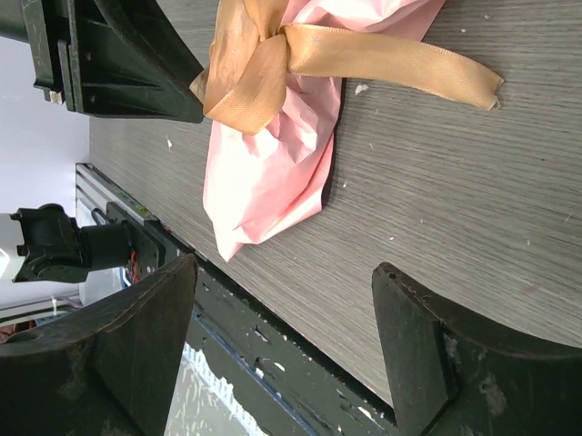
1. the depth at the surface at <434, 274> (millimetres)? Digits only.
224
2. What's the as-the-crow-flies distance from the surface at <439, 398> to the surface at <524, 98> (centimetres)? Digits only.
15.8
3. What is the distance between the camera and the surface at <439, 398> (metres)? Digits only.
0.081
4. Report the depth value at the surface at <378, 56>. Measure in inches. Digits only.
7.5
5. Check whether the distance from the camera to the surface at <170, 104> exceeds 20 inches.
No.
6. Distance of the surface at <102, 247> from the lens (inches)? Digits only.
20.4
